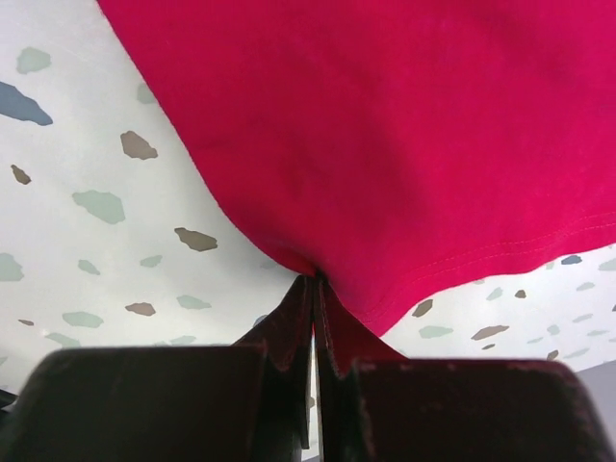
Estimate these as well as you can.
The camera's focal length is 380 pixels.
### Depth-wise, which is further back, the spot at (377, 134) or the spot at (55, 38)?
spot at (377, 134)

### Is the spot at (494, 58) nearer to the camera than the spot at (500, 200), or the other way round?
spot at (494, 58)

### depth of the spot at (298, 29)
[mm] No need to be exact. Digits only.
89

### How far does the camera sit from the spot at (590, 208)? [mm] No need to be exact. Digits only.
148

